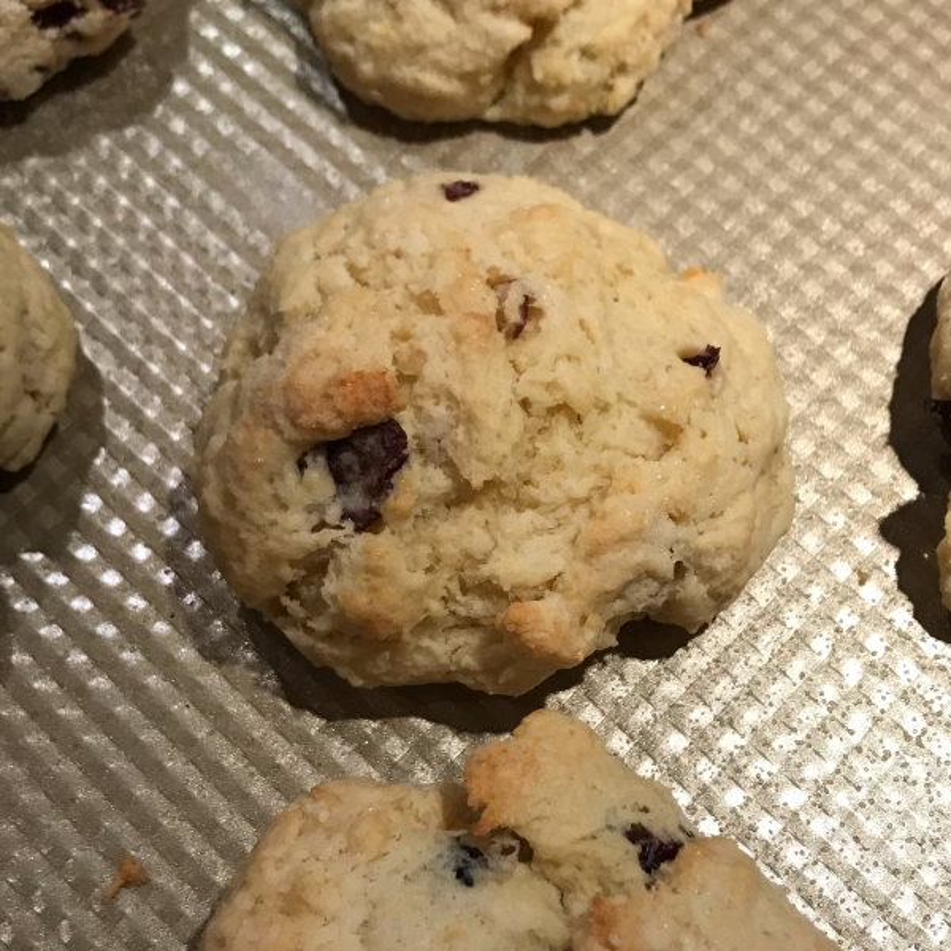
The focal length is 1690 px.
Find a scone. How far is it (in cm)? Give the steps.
Position in the image: (488, 436)
Endpoints: (198, 446), (783, 431)
Size in the image = √((783 − 198)² + (446 − 431)²) = 585 px
Real size ≈ 7.1 cm
Distance = focal length × real size ÷ size in the image = 1690 × 7.1 ÷ 585 = 20.5 cm
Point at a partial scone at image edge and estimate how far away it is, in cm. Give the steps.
Position in the image: (504, 863)
Endpoints: (248, 863), (832, 943)
Size in the image = √((832 − 248)² + (943 − 863)²) = 589 px
Real size ≈ 6.5 cm
Distance = focal length × real size ÷ size in the image = 1690 × 6.5 ÷ 589 = 18.7 cm
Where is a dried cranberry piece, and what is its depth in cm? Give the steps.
Position in the image: (365, 468)
Endpoints: (347, 520), (384, 420)
Size in the image = √((384 − 347)² + (520 − 420)²) = 107 px
Real size ≈ 1.3 cm
Distance = focal length × real size ÷ size in the image = 1690 × 1.3 ÷ 107 = 20.5 cm
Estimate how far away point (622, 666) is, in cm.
22.2
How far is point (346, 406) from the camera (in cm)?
19.7
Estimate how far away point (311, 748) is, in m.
0.22
